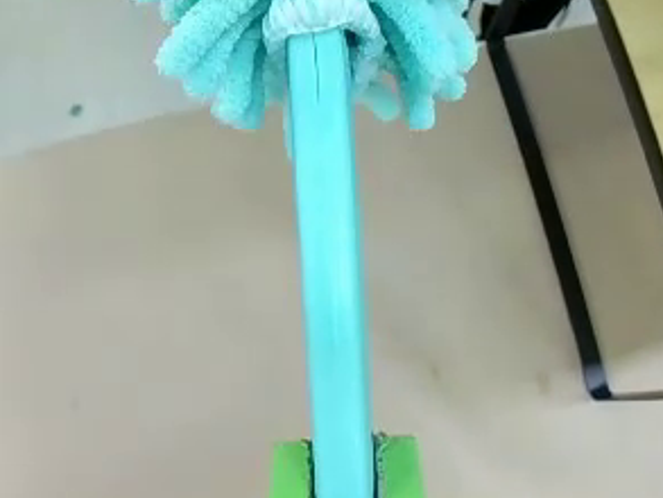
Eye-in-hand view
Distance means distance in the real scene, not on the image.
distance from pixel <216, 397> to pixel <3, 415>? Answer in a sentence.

My estimate is 12.1 centimetres.

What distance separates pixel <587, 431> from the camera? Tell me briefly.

Close to 41.5 centimetres.

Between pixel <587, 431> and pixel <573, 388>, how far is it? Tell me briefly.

Close to 2.4 centimetres.

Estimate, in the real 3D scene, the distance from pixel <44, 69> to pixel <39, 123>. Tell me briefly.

Just about 11.0 centimetres.

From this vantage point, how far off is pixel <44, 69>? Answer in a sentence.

Pixel <44, 69> sits about 145.5 centimetres away.

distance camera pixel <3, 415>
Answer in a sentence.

It's about 42.1 centimetres away.

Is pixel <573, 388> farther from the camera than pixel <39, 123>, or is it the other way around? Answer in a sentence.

Pixel <39, 123> is the more distant one.

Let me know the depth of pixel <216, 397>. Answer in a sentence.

It's about 42.1 centimetres away.

